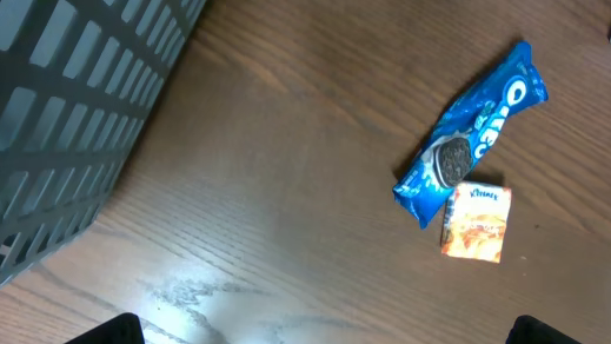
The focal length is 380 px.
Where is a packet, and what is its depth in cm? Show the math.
Position in the image: (510, 90)
Opposite edges: (401, 205), (533, 67)
Apparent size = √((533 − 401)² + (205 − 67)²) = 191 px
True size ≈ 17.7 cm
Distance from the camera = focal length × true size / apparent size = 380 × 17.7 / 191 = 35.2 cm
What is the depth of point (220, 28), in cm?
34.4
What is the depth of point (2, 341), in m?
0.35
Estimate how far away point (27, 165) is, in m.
0.18
